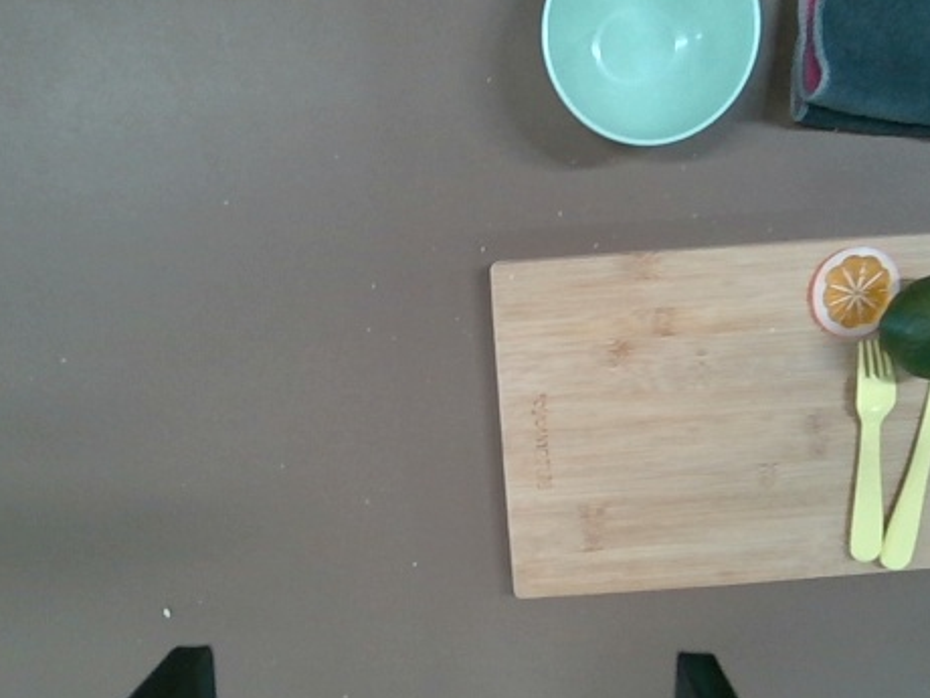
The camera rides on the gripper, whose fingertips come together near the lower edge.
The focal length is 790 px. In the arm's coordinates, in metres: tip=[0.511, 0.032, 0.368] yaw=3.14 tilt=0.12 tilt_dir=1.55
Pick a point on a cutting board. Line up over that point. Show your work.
Cutting board: pixel (682, 423)
Where the gripper would land: (483, 347)
Error right in the picture: about 0.133 m
Error up in the picture: about -0.052 m
Picture right, in the arm's axes = (cos(yaw), sin(yaw)) = (cos(3.14), sin(3.14)) = (-1.000, 0.002)
Picture up, in the arm's axes = (-sin(yaw), cos(yaw)) = (-0.002, -1.000)
Move = error right * picture right + error up * picture up = 0.133 * (-1.000, 0.002) + (-0.052) * (-0.002, -1.000) = (-0.133, 0.052) m
Target = tip + move = (0.511, 0.032) + (-0.133, 0.052) = (0.378, 0.084) m
Distance to move = sqrt((-0.133)^2 + 0.052^2) = 0.143 m
Lined up before moving (within 0.02 m)? 0.143 >= 0.02, so no
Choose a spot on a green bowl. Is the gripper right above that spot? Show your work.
Green bowl: pixel (649, 37)
Where the gripper would land: (483, 347)
Error right in the picture: about 0.104 m
Error up in the picture: about 0.189 m
Picture right, in the arm's axes = (cos(yaw), sin(yaw)) = (cos(3.14), sin(3.14)) = (-1.000, 0.002)
Picture up, in the arm's axes = (-sin(yaw), cos(yaw)) = (-0.002, -1.000)
Move = error right * picture right + error up * picture up = 0.104 * (-1.000, 0.002) + 0.189 * (-0.002, -1.000) = (-0.104, -0.189) m
Target = tip + move = (0.511, 0.032) + (-0.104, -0.189) = (0.407, -0.157) m
Distance to move = sqrt((-0.104)^2 + (-0.189)^2) = 0.216 m
Lined up (within 0.02 m)? 0.216 >= 0.02, so no
